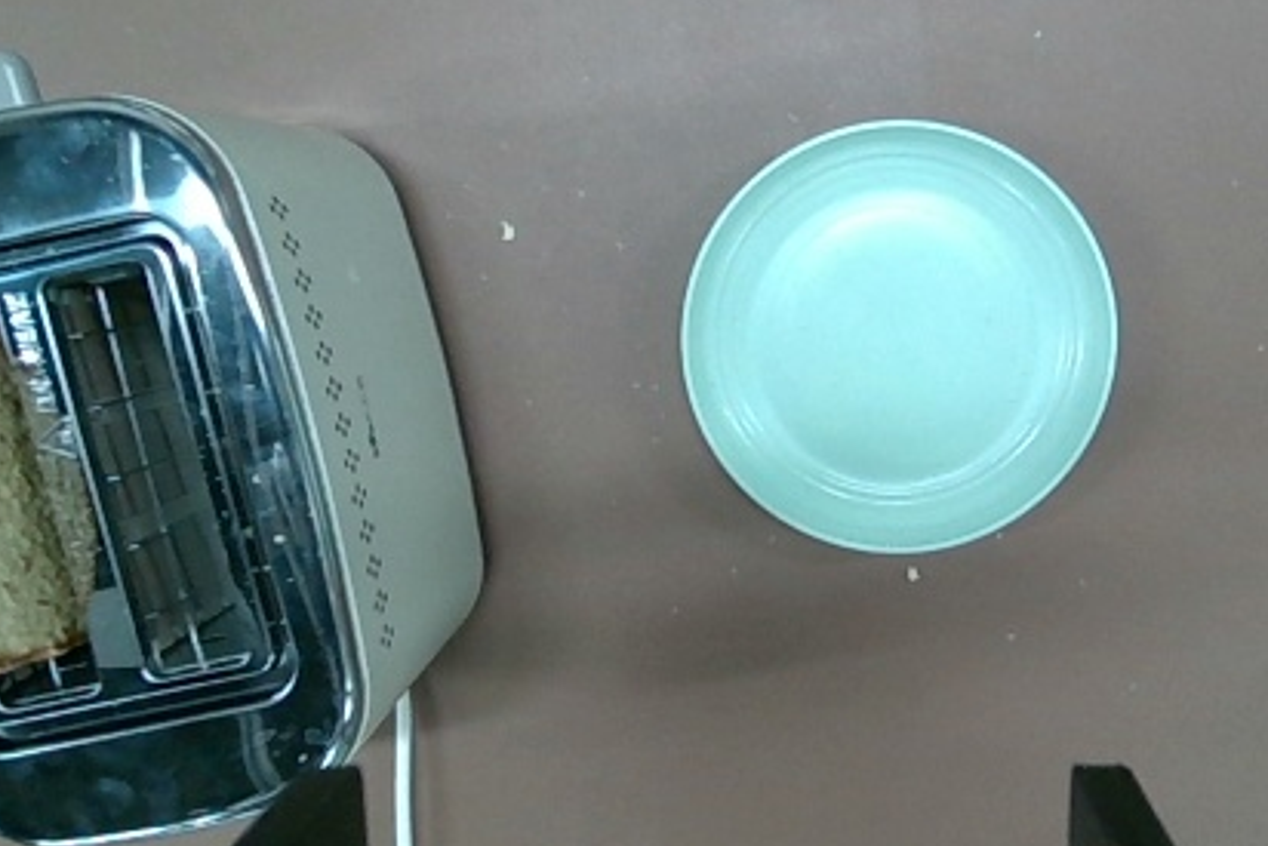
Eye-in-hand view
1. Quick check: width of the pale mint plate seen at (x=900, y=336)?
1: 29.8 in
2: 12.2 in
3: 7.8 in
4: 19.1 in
3
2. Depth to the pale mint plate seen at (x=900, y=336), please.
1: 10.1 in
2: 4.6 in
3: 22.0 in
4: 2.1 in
3
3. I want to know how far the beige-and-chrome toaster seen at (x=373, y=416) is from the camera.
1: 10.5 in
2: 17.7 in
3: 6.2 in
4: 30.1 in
2
